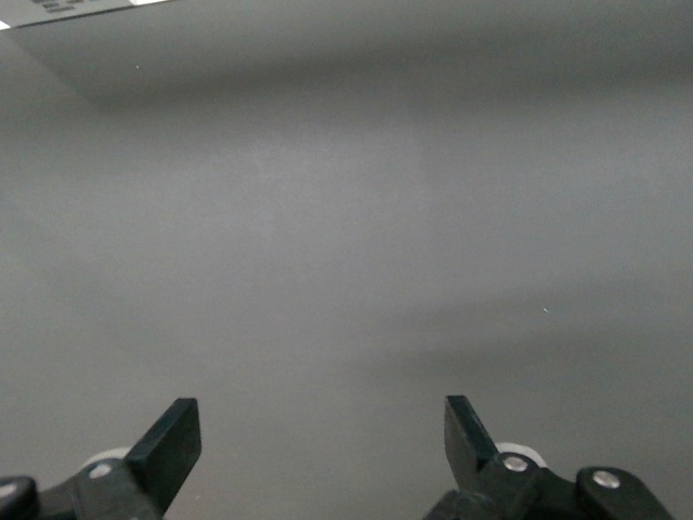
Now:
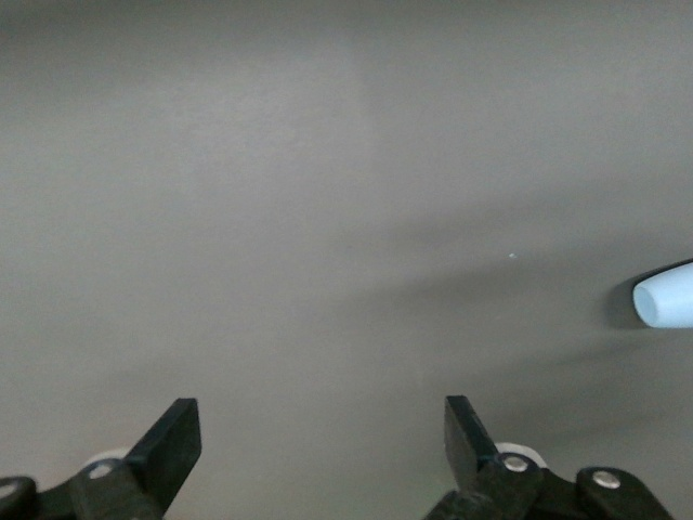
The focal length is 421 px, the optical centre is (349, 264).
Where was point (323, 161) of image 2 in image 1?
[383, 218]
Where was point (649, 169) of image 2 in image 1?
[667, 242]
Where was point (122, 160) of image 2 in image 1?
[215, 205]
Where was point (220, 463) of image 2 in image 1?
[260, 491]
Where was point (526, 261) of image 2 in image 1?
[558, 316]
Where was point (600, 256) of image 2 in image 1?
[625, 316]
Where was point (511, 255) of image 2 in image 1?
[544, 310]
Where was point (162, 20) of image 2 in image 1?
[265, 99]
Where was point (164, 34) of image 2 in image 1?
[264, 109]
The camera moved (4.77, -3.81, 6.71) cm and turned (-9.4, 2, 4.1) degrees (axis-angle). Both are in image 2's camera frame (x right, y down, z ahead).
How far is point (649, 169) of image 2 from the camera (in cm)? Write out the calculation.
Same point in image 1: (667, 242)
Lens distortion: small
With the camera's turn undone = (667, 242) rotated by (9.4, -2, -4.1) degrees = (648, 151)
Shift in y = 151 - 169 = -18 px
Pixels from centre = 151 - 264 = -113 px
Depth = (focal length · move down - pixels from centre · move ahead) / shift = (421 · (-3.81) - (-113) · 6.71) / (-18) = (-1604.01 - (-758.23)) / (-18) = -845.78 / (-18) = 47.0 cm
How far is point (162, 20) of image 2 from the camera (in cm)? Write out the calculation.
Same point in image 1: (265, 99)
Lens distortion: small
With the camera's turn undone = (265, 99) rotated by (9.4, -2, -4.1) degrees = (227, 19)
Shift in x = 227 - 162 = 65 px
Pixels from centre = 227 - 349 = -122 px
Depth = (focal length · move right - pixels from centre · move ahead) / shift = (421 · 4.77 - (-122) · 6.71) / 65 = (2008.17 - (-818.62)) / 65 = 2826.79 / 65 = 43.5 cm
